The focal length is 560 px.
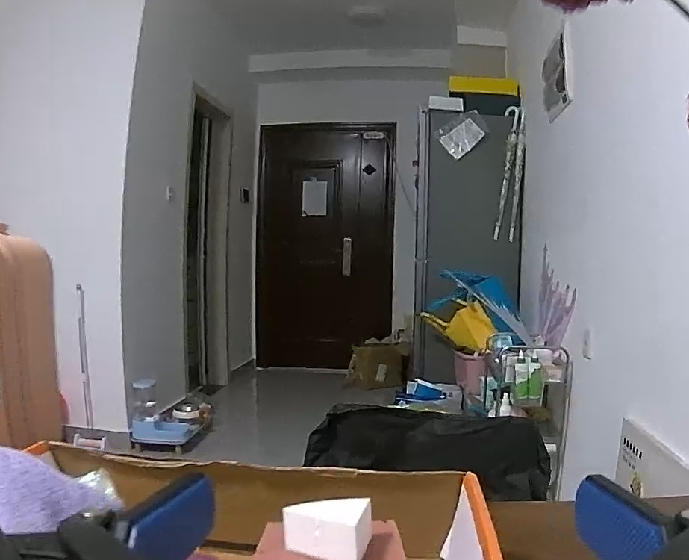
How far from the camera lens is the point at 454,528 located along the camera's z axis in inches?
12.95

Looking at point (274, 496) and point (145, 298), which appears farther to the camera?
point (145, 298)

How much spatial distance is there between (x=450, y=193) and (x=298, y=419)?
63.71 inches

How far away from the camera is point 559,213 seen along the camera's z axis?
2066 mm

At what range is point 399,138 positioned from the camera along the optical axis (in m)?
4.660

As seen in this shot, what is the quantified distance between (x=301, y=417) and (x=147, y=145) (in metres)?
1.867

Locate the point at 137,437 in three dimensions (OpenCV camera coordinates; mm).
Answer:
(-1085, 784, 2659)

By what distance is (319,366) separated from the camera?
480.2 centimetres

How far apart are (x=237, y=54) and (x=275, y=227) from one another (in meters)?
1.535

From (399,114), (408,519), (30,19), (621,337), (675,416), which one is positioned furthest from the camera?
(399,114)

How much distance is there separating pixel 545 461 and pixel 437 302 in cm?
183.4

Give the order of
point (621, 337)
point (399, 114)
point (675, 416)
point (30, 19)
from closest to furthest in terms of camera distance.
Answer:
point (675, 416), point (621, 337), point (30, 19), point (399, 114)

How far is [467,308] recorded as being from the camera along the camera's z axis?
2.538 meters

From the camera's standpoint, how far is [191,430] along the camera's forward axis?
108.33 inches

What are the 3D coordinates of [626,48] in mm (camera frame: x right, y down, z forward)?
(745, -661, 1289)

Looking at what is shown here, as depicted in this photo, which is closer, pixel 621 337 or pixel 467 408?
pixel 621 337

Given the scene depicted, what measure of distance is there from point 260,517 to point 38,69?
10.379 feet

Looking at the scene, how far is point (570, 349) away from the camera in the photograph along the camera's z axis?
1816 mm

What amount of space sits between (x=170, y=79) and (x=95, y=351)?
5.284ft

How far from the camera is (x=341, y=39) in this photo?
4.180 metres

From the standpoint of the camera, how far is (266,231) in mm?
4823

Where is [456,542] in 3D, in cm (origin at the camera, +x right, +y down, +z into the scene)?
(6.9, 16.6, 32.0)

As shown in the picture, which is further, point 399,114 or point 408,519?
point 399,114
